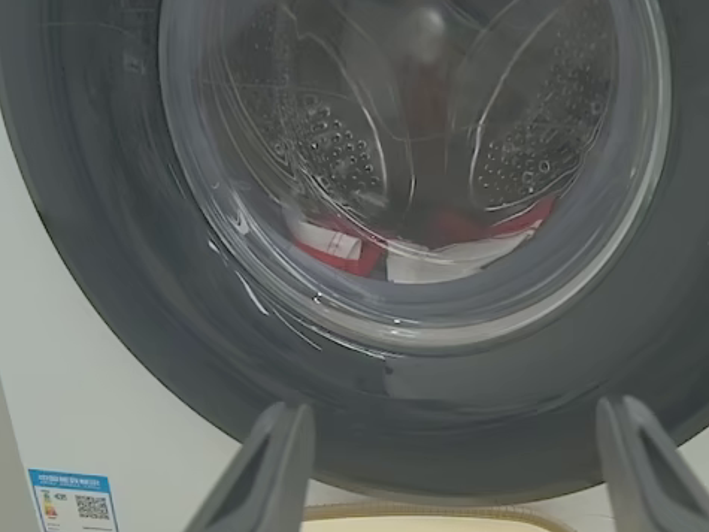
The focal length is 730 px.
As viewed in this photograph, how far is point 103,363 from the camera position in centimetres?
43.9

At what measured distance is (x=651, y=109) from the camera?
0.321 m

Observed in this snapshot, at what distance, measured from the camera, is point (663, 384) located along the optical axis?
324 mm

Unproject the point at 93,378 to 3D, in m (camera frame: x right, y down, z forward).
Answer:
(-0.152, 0.066, 0.444)

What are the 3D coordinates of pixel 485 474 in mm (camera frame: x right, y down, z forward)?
(63, 101, 345)

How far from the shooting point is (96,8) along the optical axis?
0.976ft

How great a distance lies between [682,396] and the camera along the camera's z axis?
1.032 ft

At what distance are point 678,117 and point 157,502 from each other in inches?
15.61

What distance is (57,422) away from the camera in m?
0.460

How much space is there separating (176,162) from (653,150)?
21.7 cm

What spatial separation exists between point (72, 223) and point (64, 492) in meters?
0.245

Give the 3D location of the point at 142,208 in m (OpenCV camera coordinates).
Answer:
(-0.092, -0.025, 0.332)

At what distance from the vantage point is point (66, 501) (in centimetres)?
49.3

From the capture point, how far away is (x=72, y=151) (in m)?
0.313

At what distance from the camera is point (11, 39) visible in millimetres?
293
